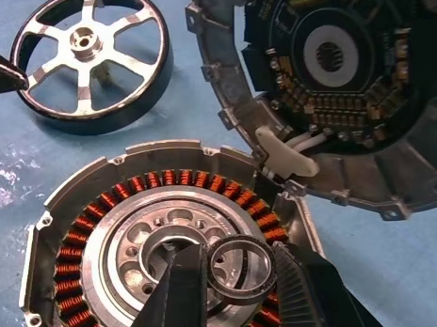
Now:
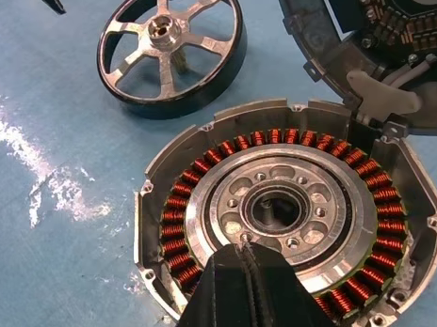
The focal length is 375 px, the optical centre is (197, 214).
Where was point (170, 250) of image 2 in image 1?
[63, 290]
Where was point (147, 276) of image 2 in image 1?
[32, 322]
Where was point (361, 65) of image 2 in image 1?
[269, 123]
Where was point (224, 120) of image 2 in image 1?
[136, 155]
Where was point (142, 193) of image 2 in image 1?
[39, 226]
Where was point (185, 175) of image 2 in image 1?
[89, 208]
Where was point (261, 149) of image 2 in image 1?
[170, 190]
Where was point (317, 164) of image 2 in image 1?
[222, 213]
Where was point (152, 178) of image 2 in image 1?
[52, 209]
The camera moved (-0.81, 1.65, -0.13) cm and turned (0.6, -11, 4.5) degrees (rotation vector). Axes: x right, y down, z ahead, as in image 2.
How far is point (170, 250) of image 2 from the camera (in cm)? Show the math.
In image 1: (63, 290)
Lens distortion: small
With the camera's turn undone = (63, 290) rotated by (-0.6, 11, -4.5) degrees = (146, 298)
Disparity in y = 298 - 250 = 48 px
Pixels from centre = 298 - 214 = 84 px
Depth = (focal length * move down - pixels from centre * move ahead) / disparity = (375 * 1.65 - 84 * (-0.13)) / 48 = (618.75 - (-10.92)) / 48 = 629.67 / 48 = 13.1 cm
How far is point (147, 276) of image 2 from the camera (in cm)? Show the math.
In image 1: (32, 322)
Lens distortion: small
With the camera's turn undone = (32, 322) rotated by (-0.6, 11, -4.5) degrees = (120, 329)
Disparity in y = 329 - 276 = 53 px
Pixels from centre = 329 - 214 = 115 px
Depth = (focal length * move down - pixels from centre * move ahead) / disparity = (375 * 1.65 - 115 * (-0.13)) / 53 = (618.75 - (-14.95)) / 53 = 633.7 / 53 = 12.0 cm
